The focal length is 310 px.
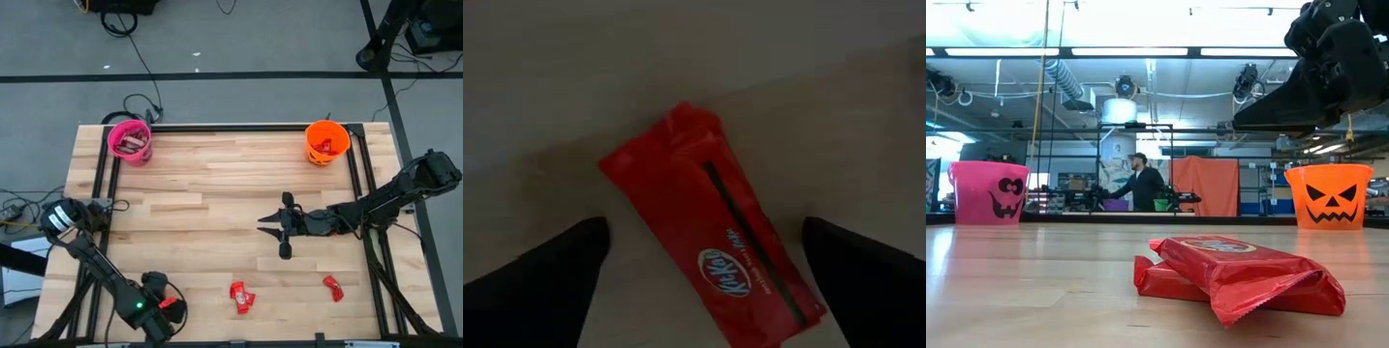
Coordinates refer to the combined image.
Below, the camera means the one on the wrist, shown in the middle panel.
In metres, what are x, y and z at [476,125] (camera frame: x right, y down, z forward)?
(-0.067, -0.015, 0.092)

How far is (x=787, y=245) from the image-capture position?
11.2 cm

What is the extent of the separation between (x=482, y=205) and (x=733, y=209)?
0.082 metres

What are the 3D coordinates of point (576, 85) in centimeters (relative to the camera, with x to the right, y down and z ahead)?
(-3.5, -2.6, 9.1)

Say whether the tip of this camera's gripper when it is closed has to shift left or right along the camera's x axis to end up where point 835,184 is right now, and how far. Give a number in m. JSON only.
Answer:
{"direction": "right", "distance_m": 0.043}

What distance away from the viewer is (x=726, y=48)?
9.2 cm

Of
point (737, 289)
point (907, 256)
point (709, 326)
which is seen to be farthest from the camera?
point (709, 326)

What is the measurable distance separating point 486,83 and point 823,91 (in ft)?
0.333

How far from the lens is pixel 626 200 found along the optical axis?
4.04 inches

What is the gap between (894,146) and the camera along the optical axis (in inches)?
4.16

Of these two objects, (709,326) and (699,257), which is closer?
(699,257)

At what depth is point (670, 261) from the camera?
0.362 ft

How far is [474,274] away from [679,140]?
0.089 meters

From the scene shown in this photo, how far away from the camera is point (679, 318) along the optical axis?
0.118 metres

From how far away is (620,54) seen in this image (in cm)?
9.0

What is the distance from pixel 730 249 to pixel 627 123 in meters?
0.050

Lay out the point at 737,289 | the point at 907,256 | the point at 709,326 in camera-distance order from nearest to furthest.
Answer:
1. the point at 907,256
2. the point at 737,289
3. the point at 709,326

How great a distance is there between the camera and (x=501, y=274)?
0.063 meters

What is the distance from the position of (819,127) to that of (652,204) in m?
0.058

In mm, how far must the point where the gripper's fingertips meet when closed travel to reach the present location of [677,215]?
21

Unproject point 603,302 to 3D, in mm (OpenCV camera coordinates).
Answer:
(-34, 47, 113)

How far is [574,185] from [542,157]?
1.3 centimetres

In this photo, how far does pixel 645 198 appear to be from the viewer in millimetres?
93

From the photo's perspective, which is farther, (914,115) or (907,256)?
(914,115)

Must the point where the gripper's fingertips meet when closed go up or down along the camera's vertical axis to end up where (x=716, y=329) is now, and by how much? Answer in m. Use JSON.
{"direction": "down", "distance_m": 0.040}

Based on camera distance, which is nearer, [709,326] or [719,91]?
[719,91]

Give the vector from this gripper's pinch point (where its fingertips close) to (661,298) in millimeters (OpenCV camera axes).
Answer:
(-17, 26, 5)
